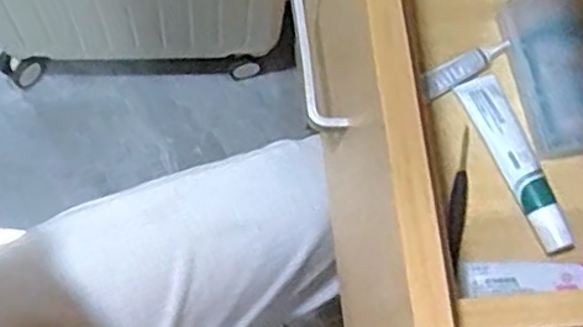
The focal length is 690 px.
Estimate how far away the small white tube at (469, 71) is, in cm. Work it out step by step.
Edge pixels: (424, 89), (509, 46)
Physical size parallel to the image plane ≈ 6.2 cm
Size in the image = √((509 - 424)² + (89 - 46)²) = 95 px
Depth = focal length × physical size / size in the image = 690 × 6.2 / 95 = 45.0 cm
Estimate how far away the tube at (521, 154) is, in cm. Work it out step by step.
Edge pixels: (471, 79), (568, 250)
Physical size parallel to the image plane ≈ 12.0 cm
Size in the image = √((568 - 471)² + (250 - 79)²) = 197 px
Depth = focal length × physical size / size in the image = 690 × 12.0 / 197 = 42.0 cm
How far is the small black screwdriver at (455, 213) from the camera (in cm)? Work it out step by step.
Edge pixels: (466, 126), (451, 269)
Physical size parallel to the image plane ≈ 8.9 cm
Size in the image = √((466 - 451)² + (269 - 126)²) = 144 px
Depth = focal length × physical size / size in the image = 690 × 8.9 / 144 = 42.6 cm
